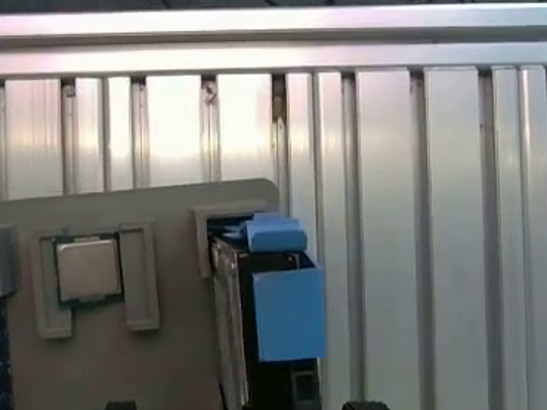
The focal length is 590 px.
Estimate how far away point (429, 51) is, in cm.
33.6
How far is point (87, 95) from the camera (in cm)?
33.4
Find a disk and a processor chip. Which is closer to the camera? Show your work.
Disk: at (274, 318), depth ≈ 17.2 cm
Processor chip: at (89, 271), depth ≈ 31.3 cm
Comparison: 17.2 < 31.3
Closer to the camera: disk
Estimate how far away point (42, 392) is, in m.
0.32
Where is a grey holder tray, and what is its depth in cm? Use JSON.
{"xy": [164, 385], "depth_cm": 32.1}
